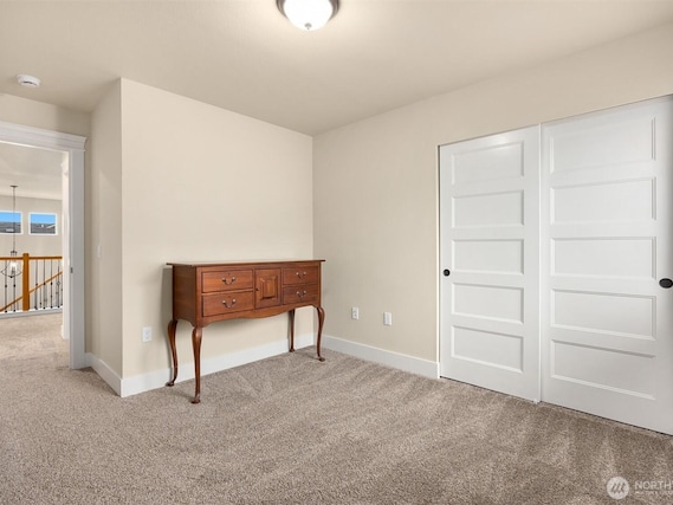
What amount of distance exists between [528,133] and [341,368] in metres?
2.46

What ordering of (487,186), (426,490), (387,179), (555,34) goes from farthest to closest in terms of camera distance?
1. (387,179)
2. (487,186)
3. (555,34)
4. (426,490)

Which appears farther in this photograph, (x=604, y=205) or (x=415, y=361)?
(x=415, y=361)

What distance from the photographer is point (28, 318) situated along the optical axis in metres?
5.49

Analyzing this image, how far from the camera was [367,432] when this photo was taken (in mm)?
2168

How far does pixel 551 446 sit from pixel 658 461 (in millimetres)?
481

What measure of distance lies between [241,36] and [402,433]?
2.58 metres

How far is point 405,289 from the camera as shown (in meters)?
3.31

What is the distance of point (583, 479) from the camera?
172 cm

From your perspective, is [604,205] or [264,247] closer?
[604,205]

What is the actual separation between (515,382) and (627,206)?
1413mm

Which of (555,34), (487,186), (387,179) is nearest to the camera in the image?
(555,34)

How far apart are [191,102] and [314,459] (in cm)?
289

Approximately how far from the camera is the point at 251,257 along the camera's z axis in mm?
3566

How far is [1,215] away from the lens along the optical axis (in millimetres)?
8358

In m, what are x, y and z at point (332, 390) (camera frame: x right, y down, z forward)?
(-0.03, 1.08, 2.79)

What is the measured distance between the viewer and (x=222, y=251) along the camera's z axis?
3328 millimetres

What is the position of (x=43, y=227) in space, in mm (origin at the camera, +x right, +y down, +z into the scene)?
(-7288, -619, 8943)

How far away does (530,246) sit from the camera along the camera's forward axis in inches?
102

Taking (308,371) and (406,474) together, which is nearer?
(406,474)

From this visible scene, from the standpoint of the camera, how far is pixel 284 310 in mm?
3245

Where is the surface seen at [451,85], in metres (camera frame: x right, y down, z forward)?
(0.91, -1.32, 2.85)

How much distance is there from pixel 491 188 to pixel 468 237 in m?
0.41
